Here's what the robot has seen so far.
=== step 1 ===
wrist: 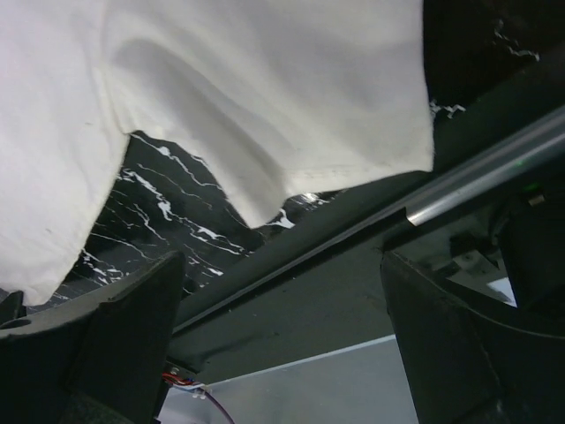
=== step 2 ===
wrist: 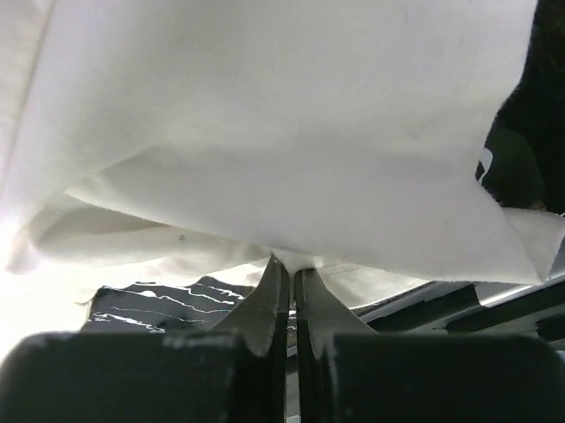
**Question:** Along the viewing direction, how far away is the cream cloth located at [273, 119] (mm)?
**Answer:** 96

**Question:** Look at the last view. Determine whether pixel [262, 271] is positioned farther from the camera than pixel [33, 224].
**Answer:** Yes.

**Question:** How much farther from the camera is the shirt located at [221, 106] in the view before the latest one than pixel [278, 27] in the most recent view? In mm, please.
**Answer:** 114

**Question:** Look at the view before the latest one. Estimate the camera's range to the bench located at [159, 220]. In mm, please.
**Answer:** 281

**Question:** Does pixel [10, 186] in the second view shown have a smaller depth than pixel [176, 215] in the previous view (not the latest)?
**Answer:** Yes.

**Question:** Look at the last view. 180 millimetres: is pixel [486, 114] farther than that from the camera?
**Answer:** No.

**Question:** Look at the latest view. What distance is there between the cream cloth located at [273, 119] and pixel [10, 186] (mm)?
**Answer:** 73

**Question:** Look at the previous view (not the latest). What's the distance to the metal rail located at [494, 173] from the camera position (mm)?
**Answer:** 188

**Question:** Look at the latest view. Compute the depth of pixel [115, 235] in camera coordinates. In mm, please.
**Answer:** 128

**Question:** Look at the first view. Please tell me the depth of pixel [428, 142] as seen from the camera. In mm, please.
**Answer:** 182

